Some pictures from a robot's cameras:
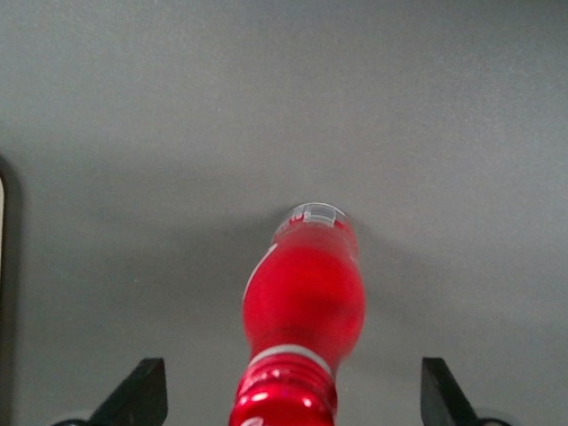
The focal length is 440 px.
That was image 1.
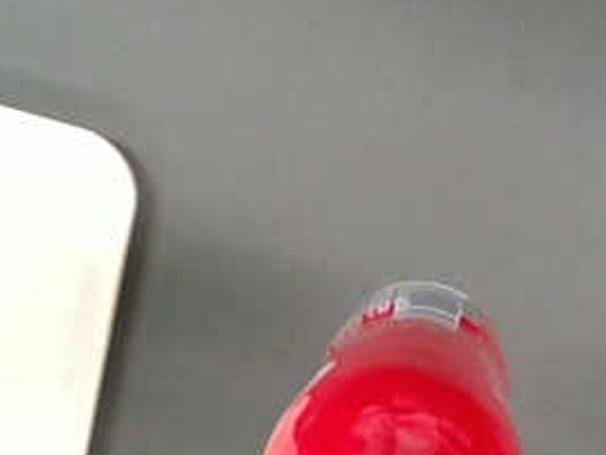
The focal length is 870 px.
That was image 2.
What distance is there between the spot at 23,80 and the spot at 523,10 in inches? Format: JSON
{"answer_in": 10.2}
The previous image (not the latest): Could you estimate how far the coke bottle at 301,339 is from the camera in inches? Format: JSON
{"answer_in": 5.2}
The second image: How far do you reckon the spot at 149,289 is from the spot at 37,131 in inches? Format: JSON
{"answer_in": 3.9}
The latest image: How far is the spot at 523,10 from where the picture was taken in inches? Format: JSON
{"answer_in": 17.0}
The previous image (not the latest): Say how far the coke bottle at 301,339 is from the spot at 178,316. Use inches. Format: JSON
{"answer_in": 7.7}
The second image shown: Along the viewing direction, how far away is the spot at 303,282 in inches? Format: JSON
{"answer_in": 18.5}
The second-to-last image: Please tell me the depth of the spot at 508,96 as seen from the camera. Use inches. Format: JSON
{"answer_in": 10.3}
